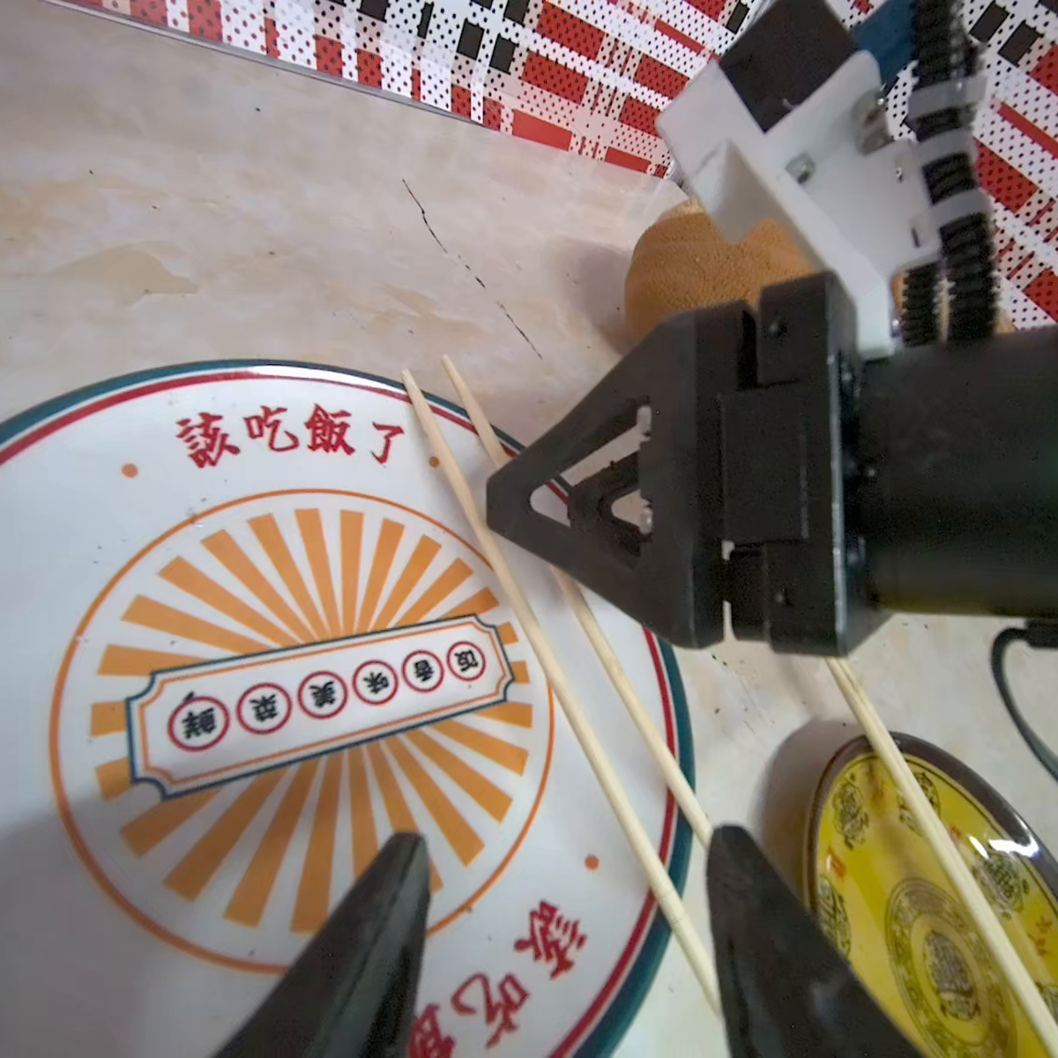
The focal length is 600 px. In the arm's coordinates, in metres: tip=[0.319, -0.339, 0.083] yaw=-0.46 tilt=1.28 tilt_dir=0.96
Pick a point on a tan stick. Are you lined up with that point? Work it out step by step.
Tan stick: pixel (640, 846)
Where the gripper would land if lowered straight down: (441, 947)
Gap right in the picture ≈ 0.047 m
Gap up in the picture ≈ 0.022 m
Picture right, in the arm's axes = (cos(yaw), sin(yaw)) = (cos(-0.46), sin(-0.46)) = (0.896, -0.444)
Picture up, in the arm's axes = (-sin(yaw), cos(yaw)) = (0.444, 0.896)
Move = gap right * picture right + gap up * picture up = 0.047 * (0.896, -0.444) + 0.022 * (0.444, 0.896) = (0.052, -0.001) m
Goal = tip + move = (0.319, -0.339) + (0.052, -0.001) = (0.371, -0.340) m
Distance to move = sqrt(0.052^2 + (-0.001)^2) = 0.052 m
Lined up (within 0.02 m)? 0.052 >= 0.02, so no
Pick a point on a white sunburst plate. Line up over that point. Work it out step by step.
White sunburst plate: pixel (159, 659)
Where the gripper would land if lowered straight down: (441, 947)
Gap right in the picture ≈ -0.079 m
Gap up in the picture ≈ 0.050 m
Picture right, in the arm's axes = (cos(yaw), sin(yaw)) = (cos(-0.46), sin(-0.46)) = (0.896, -0.444)
Picture up, in the arm's axes = (-sin(yaw), cos(yaw)) = (0.444, 0.896)
Move = gap right * picture right + gap up * picture up = -0.079 * (0.896, -0.444) + 0.050 * (0.444, 0.896) = (-0.049, 0.080) m
Goal = tip + move = (0.319, -0.339) + (-0.049, 0.080) = (0.270, -0.259) m
Distance to move = sqrt((-0.049)^2 + 0.080^2) = 0.094 m
Lined up to begin with (within 0.02 m)? 0.094 >= 0.02, so no
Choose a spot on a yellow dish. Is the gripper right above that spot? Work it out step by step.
Yellow dish: pixel (875, 887)
Where the gripper would land if lowered straight down: (441, 947)
Gap right in the picture ≈ 0.156 m
Gap up in the picture ≈ 0.030 m
Picture right, in the arm's axes = (cos(yaw), sin(yaw)) = (cos(-0.46), sin(-0.46)) = (0.896, -0.444)
Picture up, in the arm's axes = (-sin(yaw), cos(yaw)) = (0.444, 0.896)
Move = gap right * picture right + gap up * picture up = 0.156 * (0.896, -0.444) + 0.030 * (0.444, 0.896) = (0.153, -0.042) m
Goal = tip + move = (0.319, -0.339) + (0.153, -0.042) = (0.472, -0.381) m
Distance to move = sqrt(0.153^2 + (-0.042)^2) = 0.159 m
Lined up (within 0.02 m)? 0.159 >= 0.02, so no
